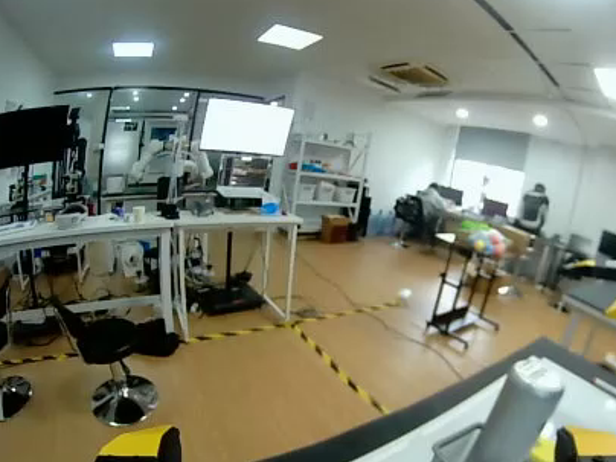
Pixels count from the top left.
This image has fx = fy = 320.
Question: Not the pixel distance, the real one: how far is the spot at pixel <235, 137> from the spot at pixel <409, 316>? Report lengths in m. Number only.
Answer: 1.94

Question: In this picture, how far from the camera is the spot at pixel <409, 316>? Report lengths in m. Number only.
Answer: 2.51

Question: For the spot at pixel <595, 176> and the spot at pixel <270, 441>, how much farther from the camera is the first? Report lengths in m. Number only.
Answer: 1.99

